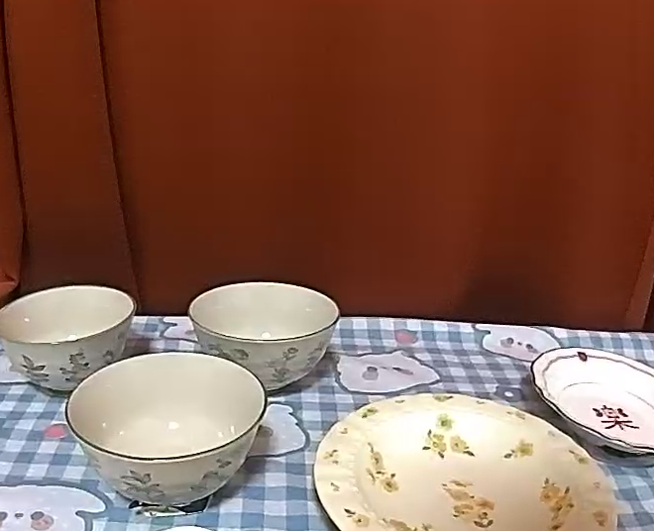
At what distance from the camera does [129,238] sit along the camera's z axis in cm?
61.3

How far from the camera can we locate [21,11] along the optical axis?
0.483 m

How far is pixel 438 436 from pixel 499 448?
4.8 cm

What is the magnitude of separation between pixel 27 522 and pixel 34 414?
0.447 ft

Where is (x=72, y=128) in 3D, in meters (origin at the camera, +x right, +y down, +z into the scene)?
(-0.235, -0.141, 0.541)

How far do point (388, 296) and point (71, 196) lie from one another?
1.147 ft

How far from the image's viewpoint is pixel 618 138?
60.4 centimetres

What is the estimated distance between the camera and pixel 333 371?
562 millimetres

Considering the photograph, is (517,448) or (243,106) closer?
(517,448)

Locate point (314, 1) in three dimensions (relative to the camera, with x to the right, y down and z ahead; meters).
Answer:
(-0.005, -0.252, 0.541)

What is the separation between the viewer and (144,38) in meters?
0.536

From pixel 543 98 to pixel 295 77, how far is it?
24.8 centimetres

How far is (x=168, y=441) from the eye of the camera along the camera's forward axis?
0.392 m

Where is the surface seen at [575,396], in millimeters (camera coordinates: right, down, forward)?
(238, 113, 538)

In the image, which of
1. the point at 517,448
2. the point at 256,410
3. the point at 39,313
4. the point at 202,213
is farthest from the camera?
the point at 202,213

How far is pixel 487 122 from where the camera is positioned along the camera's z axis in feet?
1.957

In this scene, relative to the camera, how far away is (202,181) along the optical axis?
0.601 meters

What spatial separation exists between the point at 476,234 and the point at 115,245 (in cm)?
37.8

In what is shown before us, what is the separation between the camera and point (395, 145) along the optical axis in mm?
603

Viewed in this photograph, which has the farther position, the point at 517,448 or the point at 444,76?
the point at 444,76

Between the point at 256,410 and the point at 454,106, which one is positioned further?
the point at 454,106

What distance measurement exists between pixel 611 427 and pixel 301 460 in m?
0.286

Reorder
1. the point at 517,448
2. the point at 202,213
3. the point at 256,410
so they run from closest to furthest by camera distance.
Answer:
the point at 256,410, the point at 517,448, the point at 202,213
